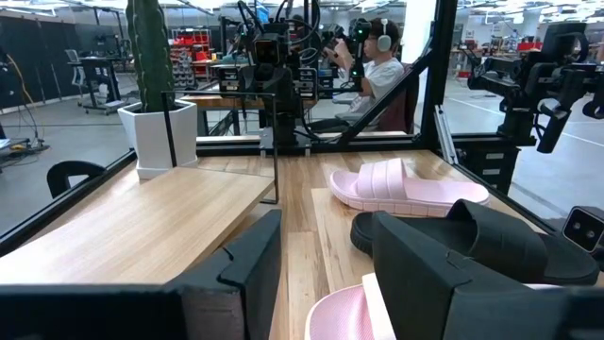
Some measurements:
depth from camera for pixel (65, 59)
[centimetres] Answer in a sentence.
The z-distance from the camera to pixel (65, 59) is 469.3 cm.

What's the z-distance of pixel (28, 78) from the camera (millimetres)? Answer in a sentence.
Along the camera's viewing axis, pixel (28, 78) is 4223 mm out.

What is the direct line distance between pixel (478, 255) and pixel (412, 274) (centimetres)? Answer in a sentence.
The distance of pixel (478, 255) from pixel (412, 274) is about 31.6 cm.

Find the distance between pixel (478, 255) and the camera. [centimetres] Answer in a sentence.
The estimated depth of pixel (478, 255) from the camera is 33.4 cm.

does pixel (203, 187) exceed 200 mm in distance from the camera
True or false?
true

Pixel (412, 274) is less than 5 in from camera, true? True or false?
true

